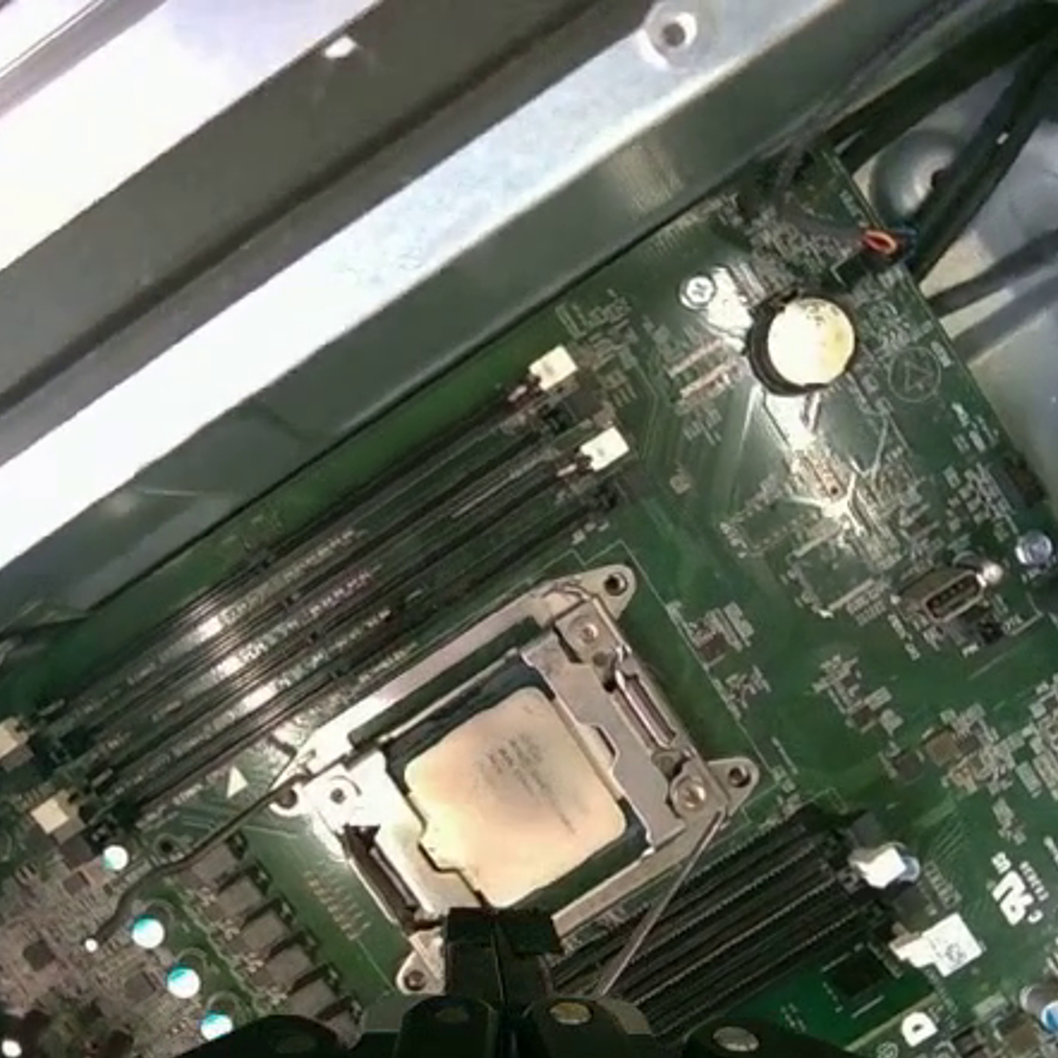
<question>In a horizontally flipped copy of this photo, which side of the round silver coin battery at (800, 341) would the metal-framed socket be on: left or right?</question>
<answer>Right</answer>
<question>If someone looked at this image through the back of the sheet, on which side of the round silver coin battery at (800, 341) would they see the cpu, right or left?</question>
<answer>Right</answer>
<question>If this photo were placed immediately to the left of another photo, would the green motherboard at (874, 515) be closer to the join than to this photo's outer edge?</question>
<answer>Yes</answer>
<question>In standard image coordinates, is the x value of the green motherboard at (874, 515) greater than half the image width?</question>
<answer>Yes</answer>
